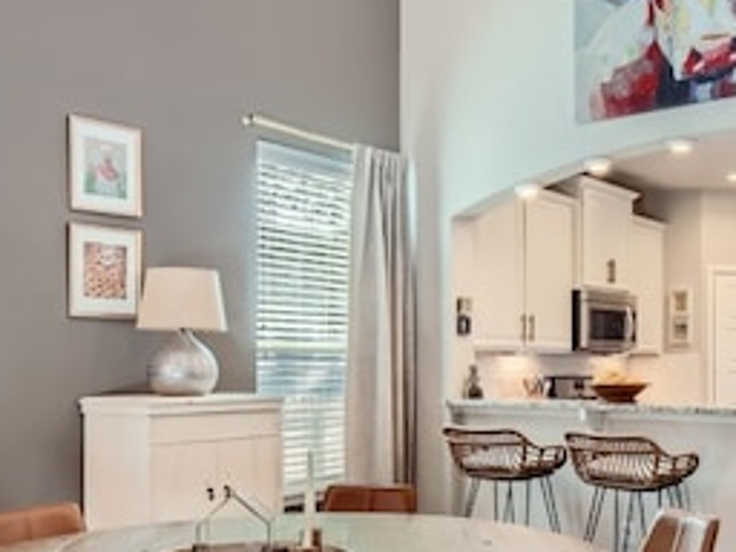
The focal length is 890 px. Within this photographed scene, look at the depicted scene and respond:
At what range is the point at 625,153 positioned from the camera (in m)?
4.43

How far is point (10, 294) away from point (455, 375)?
2.33 meters

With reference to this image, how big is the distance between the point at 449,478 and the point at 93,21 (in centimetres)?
279

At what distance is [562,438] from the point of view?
4.42 metres

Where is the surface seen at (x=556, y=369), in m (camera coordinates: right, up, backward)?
(1.35, -0.66, -6.22)

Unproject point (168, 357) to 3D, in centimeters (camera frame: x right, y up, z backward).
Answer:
(-79, -36, -394)

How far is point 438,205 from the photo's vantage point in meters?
5.24

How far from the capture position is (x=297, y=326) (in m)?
4.93

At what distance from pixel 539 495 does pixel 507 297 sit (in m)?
1.42

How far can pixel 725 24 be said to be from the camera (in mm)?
4018

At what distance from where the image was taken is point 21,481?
378 centimetres

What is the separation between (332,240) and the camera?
5.14 m

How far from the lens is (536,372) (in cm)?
602

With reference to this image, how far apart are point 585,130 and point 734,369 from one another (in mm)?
3011

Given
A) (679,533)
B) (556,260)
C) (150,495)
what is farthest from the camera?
(556,260)

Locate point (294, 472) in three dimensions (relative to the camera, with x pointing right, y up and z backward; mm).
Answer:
(-357, -1033, -4753)

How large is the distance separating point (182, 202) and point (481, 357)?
6.80 feet

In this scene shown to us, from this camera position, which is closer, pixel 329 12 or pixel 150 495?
pixel 150 495

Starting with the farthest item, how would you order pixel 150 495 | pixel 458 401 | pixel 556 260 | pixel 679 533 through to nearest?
pixel 556 260 > pixel 458 401 > pixel 150 495 > pixel 679 533

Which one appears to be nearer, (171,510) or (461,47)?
(171,510)

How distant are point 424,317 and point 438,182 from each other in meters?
0.78

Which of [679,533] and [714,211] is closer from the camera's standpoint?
[679,533]

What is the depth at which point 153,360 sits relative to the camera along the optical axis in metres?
4.00
